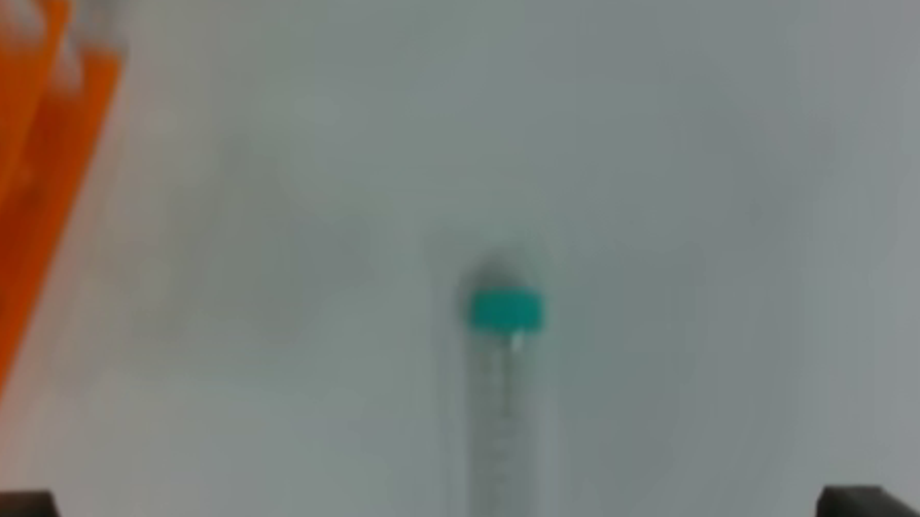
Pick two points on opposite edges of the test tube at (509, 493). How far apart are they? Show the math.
Real span ≈ 1.8 cm
Edge pixels: (468, 493), (534, 493)
Apparent span = 534 − 468 = 66 px
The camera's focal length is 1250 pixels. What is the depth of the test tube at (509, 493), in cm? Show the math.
Depth = focal length × real span ÷ apparent span = 1250 × 1.8 ÷ 66 = 34.1 cm
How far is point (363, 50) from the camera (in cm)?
38.6
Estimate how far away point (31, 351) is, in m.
0.365
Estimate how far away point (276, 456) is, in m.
0.353
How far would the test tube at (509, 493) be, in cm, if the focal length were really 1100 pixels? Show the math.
Depth = focal length × real span ÷ apparent span = 1100 × 1.8 ÷ 66 = 30.0 cm
